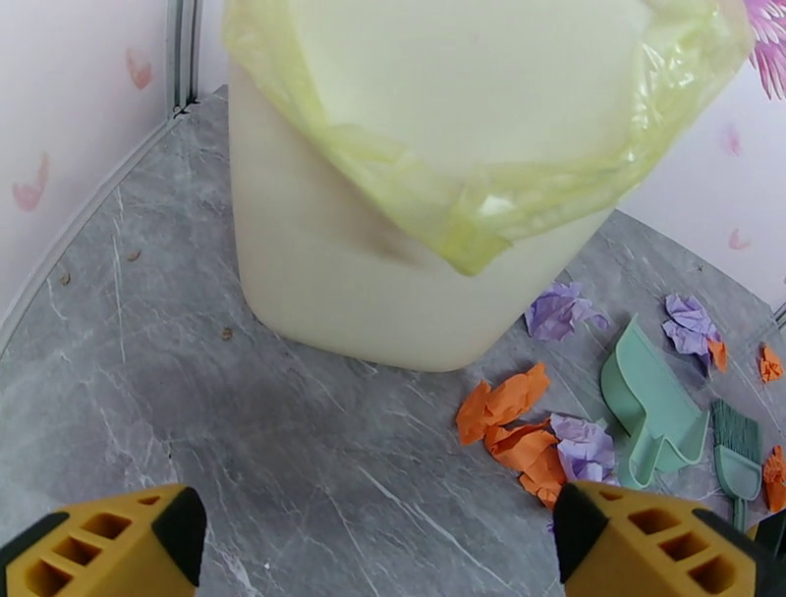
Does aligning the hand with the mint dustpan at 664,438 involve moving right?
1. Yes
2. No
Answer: 1
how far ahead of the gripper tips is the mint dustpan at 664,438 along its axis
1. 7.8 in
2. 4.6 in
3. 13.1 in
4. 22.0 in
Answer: 2
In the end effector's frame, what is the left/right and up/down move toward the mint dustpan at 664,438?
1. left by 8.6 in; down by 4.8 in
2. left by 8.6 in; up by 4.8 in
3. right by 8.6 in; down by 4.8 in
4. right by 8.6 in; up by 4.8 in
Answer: 3
